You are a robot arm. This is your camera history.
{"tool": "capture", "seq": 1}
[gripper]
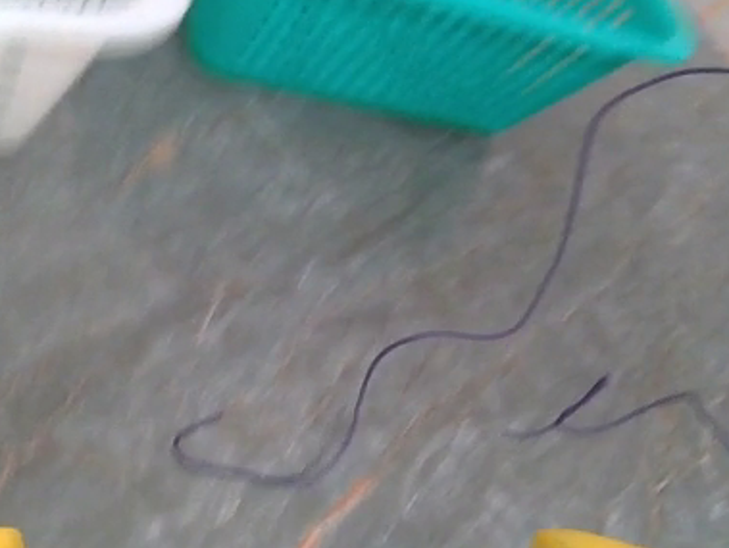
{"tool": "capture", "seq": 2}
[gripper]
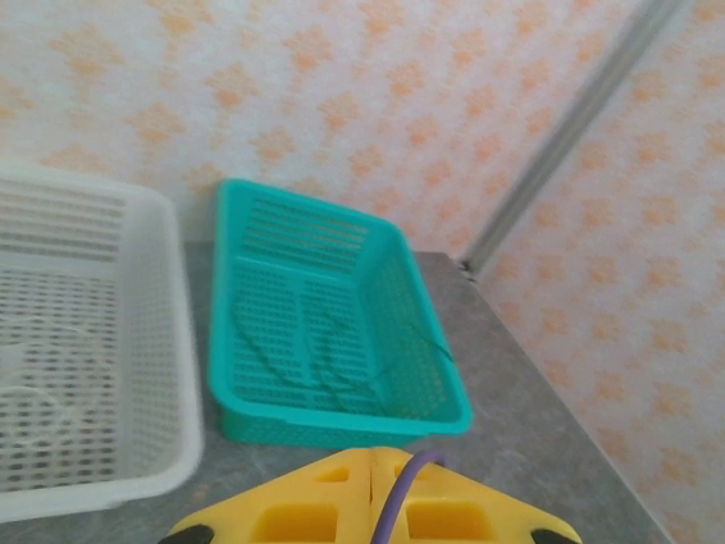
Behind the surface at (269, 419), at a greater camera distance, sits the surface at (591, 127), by 42.3 centimetres.
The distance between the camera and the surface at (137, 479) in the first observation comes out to 25.1 centimetres.
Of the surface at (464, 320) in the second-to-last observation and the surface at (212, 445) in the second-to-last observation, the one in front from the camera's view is the surface at (212, 445) in the second-to-last observation.
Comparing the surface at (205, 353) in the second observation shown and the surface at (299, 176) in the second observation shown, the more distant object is the surface at (299, 176) in the second observation shown.
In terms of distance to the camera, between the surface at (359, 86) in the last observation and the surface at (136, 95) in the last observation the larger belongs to the surface at (359, 86) in the last observation.
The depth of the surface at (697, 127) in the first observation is 59.9 centimetres.
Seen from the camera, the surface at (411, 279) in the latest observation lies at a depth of 65.1 centimetres.
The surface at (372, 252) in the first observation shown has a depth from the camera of 36.3 centimetres.
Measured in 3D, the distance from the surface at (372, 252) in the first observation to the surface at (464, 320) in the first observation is 5.5 centimetres.
